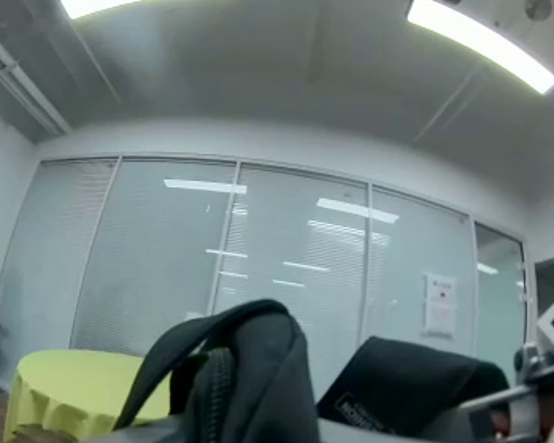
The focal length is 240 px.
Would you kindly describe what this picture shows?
It shows an indoor room with a wall of glass panels and blinds, bright ceiling lights, a table with a yellow-green cover, and black fabric items in the foreground.
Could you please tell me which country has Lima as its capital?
Peru
Is the point near column 254, row 405 located more distant from the camera compared to the surface at column 427, row 289? Yes or no?
No
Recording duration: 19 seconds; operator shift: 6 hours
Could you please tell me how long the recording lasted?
19 seconds
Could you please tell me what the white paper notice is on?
The white paper notice is on one of the glass panels.
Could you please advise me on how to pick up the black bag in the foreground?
Grip it by the loop at its top and lift it slowly and steadily.
